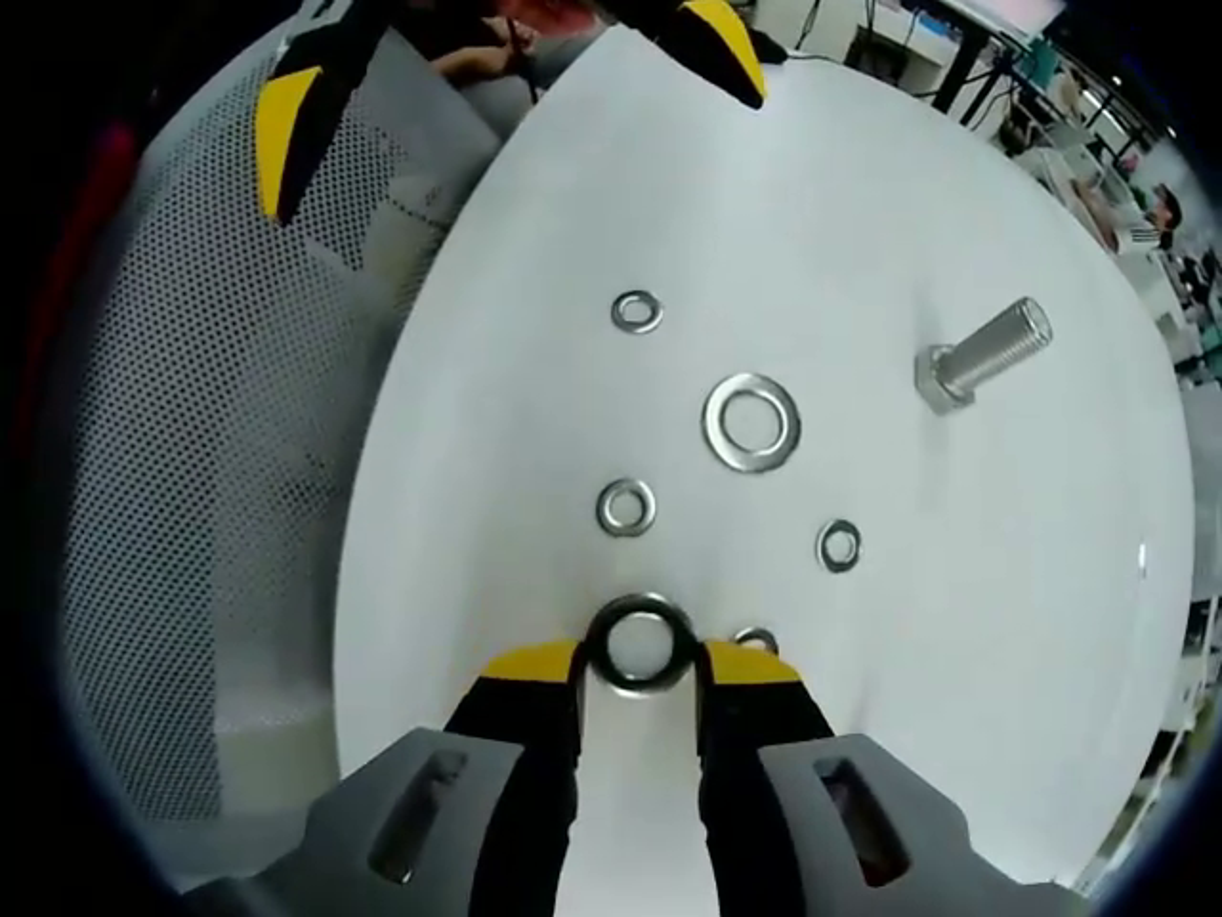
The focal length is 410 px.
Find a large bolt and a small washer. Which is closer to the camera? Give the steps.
Large bolt: pixel (940, 390), depth: about 12.9 cm
Small washer: pixel (638, 297), depth: about 15.2 cm
Depths: 12.9 < 15.2
Closer: large bolt
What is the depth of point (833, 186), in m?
0.168
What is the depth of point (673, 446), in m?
0.140
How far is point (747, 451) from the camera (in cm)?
13.8
